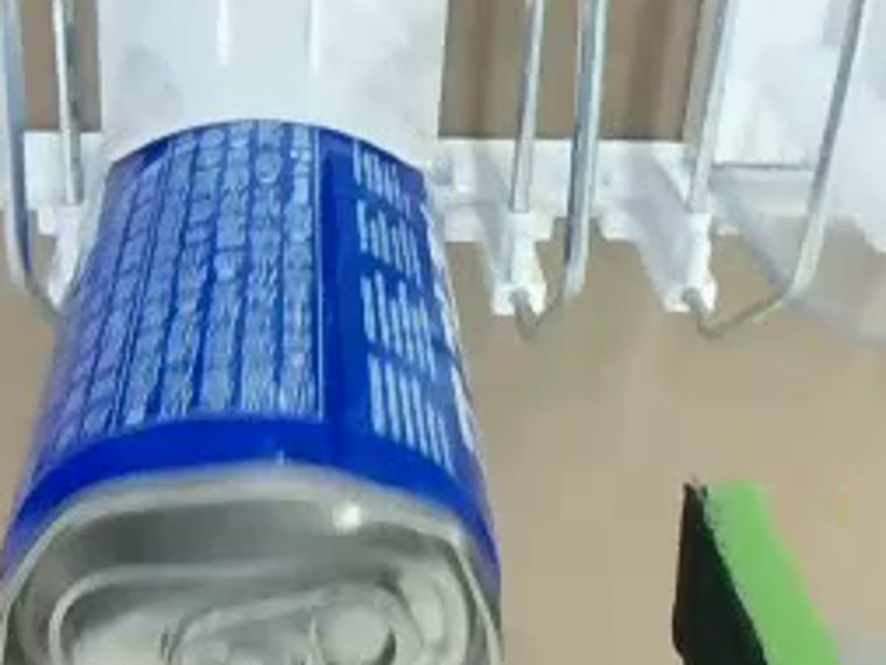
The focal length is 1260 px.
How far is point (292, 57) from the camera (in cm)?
20.9
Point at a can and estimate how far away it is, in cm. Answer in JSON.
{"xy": [250, 575], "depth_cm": 11.4}
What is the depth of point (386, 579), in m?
0.114
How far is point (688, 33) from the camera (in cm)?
23.8
